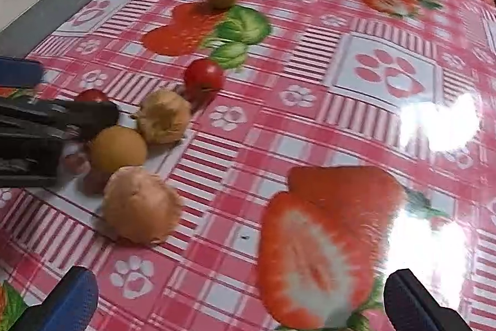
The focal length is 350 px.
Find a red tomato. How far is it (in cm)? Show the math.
Location: (202, 76)
Edges: (183, 82), (223, 71)
Size in pixels = sqrt((223 - 183)^2 + (82 - 71)^2) = 41 px
Actual size: about 2.2 cm
Depth = focal length * actual size / size in pixels = 350 * 2.2 / 41 = 18.8 cm
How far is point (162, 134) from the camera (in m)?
0.158
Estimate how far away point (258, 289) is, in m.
0.126
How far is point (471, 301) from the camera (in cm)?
11.7
